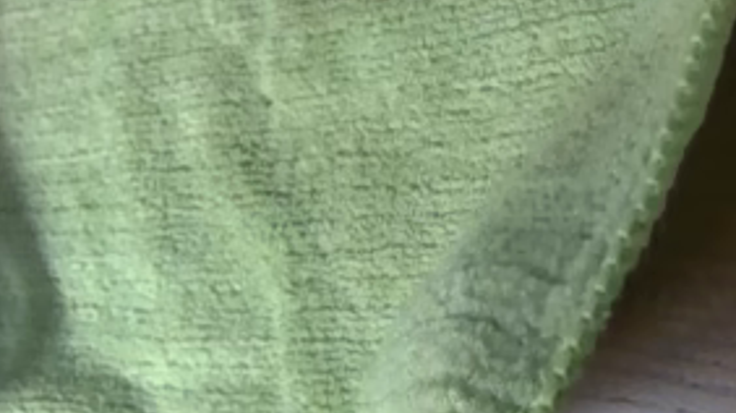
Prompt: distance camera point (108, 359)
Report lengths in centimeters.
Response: ~24.3 cm

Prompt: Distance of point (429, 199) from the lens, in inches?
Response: ~7.2 in

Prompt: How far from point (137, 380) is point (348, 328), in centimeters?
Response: ~7.3 cm

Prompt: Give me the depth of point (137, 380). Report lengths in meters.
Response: ~0.237 m

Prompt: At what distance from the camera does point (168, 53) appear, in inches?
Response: ~8.8 in

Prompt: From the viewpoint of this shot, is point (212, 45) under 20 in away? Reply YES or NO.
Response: YES

